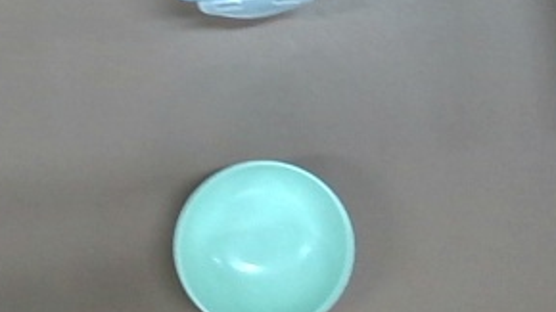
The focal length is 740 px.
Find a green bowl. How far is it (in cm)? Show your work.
Pixel: (265, 230)
Opposite edges: (175, 247), (353, 247)
Size in the image = 353 − 175 = 178 px
Physical size ≈ 14.1 cm
Depth = focal length × physical size ÷ size in the image = 740 × 14.1 ÷ 178 = 58.6 cm
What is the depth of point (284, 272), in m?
0.614
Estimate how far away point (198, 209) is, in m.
0.593
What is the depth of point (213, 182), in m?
0.588
